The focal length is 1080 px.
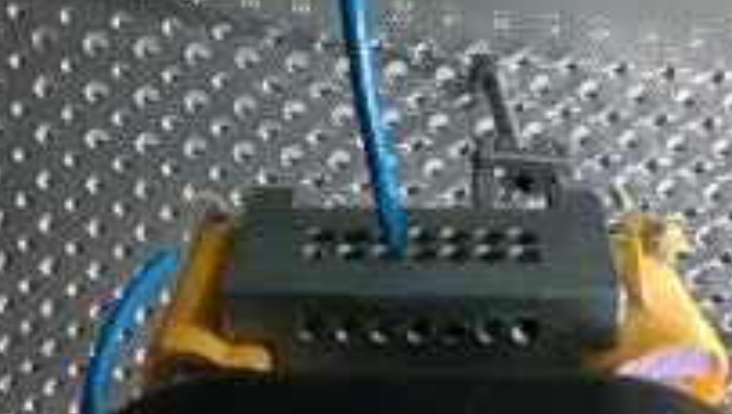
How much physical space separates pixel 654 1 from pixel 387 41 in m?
0.11

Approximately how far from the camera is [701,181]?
456 mm

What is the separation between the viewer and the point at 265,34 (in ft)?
1.44

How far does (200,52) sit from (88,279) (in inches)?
4.49

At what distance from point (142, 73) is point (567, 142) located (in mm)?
177

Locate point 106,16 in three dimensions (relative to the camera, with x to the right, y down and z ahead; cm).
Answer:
(-10.3, -7.6, 43.8)

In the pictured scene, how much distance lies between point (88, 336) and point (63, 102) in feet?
0.35

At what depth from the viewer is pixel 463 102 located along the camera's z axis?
451 mm

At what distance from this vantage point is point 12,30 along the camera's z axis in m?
0.44

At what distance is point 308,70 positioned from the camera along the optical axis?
44.4cm

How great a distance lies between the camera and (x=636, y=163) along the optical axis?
45.4cm

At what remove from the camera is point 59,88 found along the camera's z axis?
0.45 meters

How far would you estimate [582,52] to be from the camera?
438mm

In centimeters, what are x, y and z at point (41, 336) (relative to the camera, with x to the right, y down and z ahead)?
(-14.4, 5.8, 49.1)

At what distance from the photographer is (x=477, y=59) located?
1.446 ft

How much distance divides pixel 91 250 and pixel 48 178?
3.6cm

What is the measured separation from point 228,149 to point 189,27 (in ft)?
0.17

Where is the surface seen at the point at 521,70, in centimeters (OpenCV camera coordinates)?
(6.3, -5.6, 44.1)
